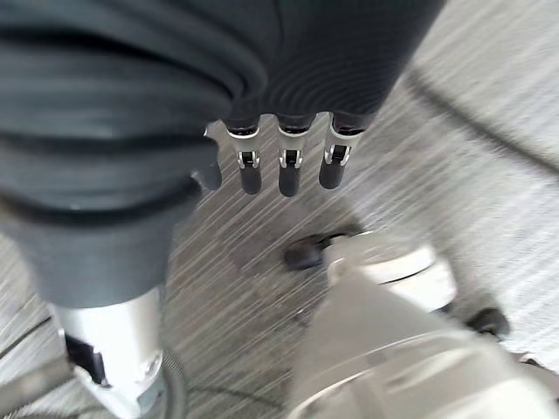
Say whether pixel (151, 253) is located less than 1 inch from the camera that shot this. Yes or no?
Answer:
No.
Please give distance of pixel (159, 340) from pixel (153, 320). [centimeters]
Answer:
Approx. 1.0 centimeters.
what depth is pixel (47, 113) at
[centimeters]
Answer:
Approx. 4.2 centimeters.
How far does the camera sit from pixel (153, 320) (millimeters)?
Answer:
Approx. 73 millimeters.
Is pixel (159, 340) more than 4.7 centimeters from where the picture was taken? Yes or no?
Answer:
Yes.
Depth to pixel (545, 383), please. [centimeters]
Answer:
Approx. 17.5 centimeters.
